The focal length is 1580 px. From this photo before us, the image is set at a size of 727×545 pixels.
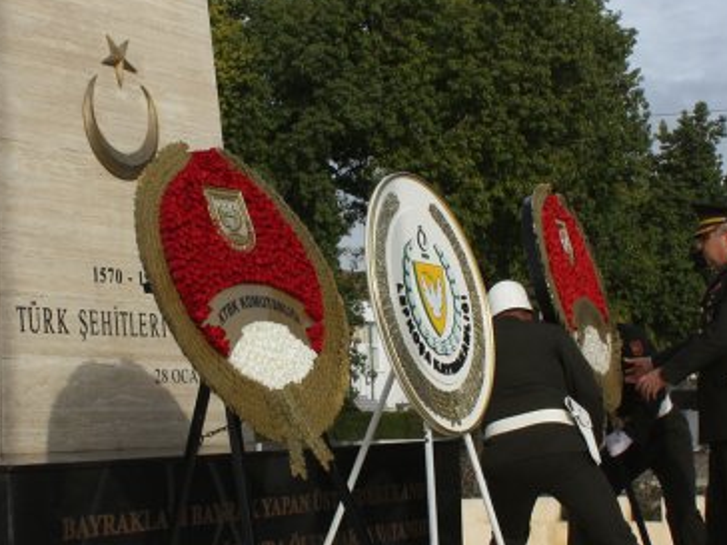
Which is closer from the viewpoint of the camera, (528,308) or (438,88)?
(528,308)

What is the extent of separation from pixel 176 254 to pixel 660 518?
8.35m

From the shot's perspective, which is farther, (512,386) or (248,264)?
(512,386)

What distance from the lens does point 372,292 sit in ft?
21.8

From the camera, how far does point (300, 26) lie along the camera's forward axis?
117ft

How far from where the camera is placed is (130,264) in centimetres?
844

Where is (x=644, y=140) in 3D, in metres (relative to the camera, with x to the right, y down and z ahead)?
(6.31, -2.98, 36.64)

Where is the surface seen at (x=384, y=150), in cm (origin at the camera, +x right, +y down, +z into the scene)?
(43, -263, 3434)

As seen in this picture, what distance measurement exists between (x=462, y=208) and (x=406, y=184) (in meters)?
25.9

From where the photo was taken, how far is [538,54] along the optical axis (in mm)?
33738

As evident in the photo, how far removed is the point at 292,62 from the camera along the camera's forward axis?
35.6 metres

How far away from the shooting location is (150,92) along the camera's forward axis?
29.0 feet

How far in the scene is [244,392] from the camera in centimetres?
587

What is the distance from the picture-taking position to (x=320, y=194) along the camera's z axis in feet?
115

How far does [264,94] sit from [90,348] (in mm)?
28358

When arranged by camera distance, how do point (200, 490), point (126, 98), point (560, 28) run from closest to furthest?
1. point (200, 490)
2. point (126, 98)
3. point (560, 28)

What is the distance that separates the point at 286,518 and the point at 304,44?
28410 millimetres

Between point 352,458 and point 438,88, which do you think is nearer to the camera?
point 352,458

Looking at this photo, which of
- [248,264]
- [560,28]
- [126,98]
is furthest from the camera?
[560,28]

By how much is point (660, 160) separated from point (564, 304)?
3611 centimetres

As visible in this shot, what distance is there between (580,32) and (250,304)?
2913 centimetres

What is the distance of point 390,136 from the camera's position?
3410 cm

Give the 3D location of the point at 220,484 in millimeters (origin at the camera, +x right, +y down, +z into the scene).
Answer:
(-665, 985, 7333)
